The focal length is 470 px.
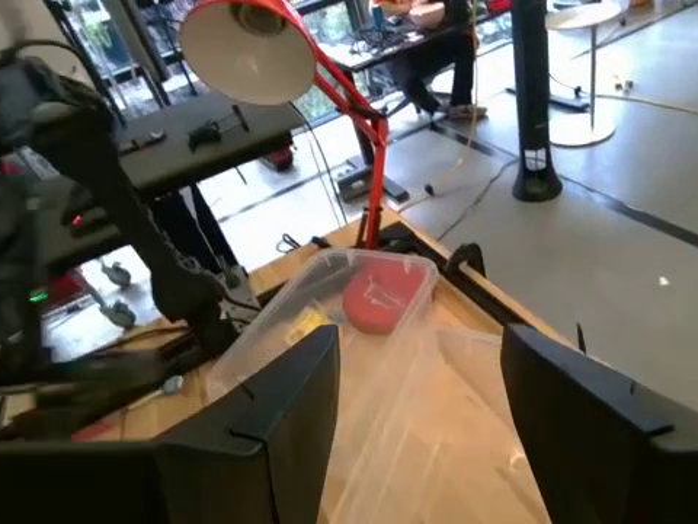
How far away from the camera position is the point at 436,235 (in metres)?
2.312

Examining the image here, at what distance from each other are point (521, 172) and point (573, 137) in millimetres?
580

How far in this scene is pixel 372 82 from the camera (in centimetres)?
339.3

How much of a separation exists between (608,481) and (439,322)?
64.1 centimetres

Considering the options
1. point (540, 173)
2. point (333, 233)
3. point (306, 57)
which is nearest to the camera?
point (306, 57)

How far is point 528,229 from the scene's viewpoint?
7.031ft

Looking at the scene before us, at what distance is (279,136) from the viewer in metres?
1.148

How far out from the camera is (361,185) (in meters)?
2.832

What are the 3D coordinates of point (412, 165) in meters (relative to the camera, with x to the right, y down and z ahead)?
(0.402, -0.606, 2.940)

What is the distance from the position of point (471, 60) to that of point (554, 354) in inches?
122.67

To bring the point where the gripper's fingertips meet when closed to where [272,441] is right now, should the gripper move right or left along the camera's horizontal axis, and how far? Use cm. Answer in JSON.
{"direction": "left", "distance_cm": 2.8}

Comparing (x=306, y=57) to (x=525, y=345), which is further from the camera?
(x=306, y=57)

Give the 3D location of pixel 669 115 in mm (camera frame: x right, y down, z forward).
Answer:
(1833, -837, 2550)

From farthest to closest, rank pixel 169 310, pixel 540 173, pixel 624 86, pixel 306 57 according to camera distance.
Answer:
pixel 624 86, pixel 540 173, pixel 169 310, pixel 306 57

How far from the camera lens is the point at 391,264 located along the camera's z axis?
0.633 meters

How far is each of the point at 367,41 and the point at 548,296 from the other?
1650mm

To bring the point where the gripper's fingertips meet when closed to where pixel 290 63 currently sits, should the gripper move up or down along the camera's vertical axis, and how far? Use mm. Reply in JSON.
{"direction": "up", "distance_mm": 222}

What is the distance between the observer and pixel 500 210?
2314mm

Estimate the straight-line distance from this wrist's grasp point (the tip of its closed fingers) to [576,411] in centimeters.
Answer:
4.1

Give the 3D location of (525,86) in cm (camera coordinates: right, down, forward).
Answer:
(78.8, -78.0, 204.0)

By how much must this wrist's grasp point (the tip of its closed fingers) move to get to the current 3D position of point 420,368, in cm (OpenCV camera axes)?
(8.0, 12.6, 52.7)

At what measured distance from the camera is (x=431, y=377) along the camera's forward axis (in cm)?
61.9

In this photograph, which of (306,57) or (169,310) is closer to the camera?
(306,57)

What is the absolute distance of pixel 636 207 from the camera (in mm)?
2040

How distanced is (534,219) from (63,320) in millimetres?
2302

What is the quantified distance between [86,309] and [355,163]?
65.62 inches
